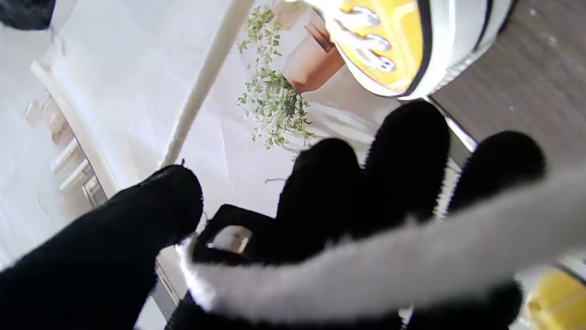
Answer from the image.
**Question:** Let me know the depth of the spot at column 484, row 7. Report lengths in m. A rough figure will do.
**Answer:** It's 0.10 m away.

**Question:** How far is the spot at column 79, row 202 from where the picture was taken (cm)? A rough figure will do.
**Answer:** The depth is 62 cm.

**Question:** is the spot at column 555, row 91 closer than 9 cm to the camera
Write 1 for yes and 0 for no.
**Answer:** 0

